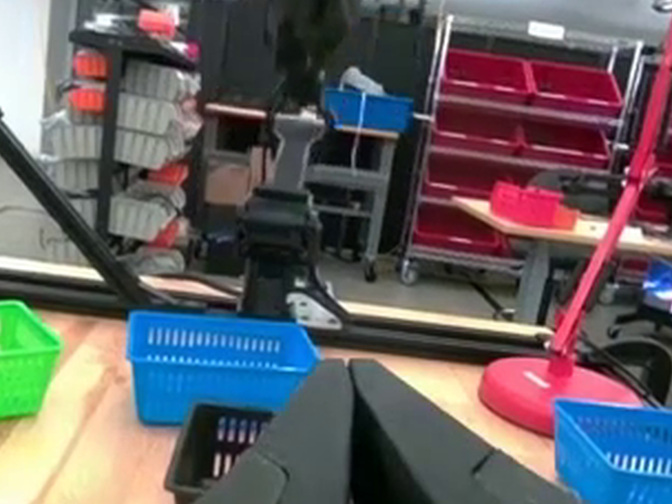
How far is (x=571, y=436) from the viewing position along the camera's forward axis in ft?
1.700

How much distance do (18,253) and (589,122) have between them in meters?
3.300

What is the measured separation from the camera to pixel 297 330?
24.78 inches

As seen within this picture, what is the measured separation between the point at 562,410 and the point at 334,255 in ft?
13.320

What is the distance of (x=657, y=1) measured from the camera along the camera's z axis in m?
4.794

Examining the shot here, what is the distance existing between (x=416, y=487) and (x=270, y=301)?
683 millimetres

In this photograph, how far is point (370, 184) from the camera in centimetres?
425.0

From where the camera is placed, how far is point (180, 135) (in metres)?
2.769

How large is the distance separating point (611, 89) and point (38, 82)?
3.559 m

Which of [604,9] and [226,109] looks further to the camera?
[604,9]

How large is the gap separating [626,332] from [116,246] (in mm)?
2759

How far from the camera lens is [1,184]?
4.714 metres

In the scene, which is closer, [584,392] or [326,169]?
[584,392]

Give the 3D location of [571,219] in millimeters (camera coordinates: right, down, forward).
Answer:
(809, -110, 2559)

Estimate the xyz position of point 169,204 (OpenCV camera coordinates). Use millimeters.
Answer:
(-697, -196, 2927)

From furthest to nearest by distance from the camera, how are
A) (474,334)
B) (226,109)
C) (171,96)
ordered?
(226,109) > (171,96) > (474,334)

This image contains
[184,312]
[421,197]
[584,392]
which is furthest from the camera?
[421,197]

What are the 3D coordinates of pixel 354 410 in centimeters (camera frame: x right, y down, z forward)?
(0.2, 1.9, 8.7)

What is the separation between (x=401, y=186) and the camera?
4473 mm

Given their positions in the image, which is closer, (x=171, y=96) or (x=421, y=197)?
(x=171, y=96)

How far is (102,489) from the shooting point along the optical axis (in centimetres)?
43.5

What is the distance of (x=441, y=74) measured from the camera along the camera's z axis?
4339 millimetres
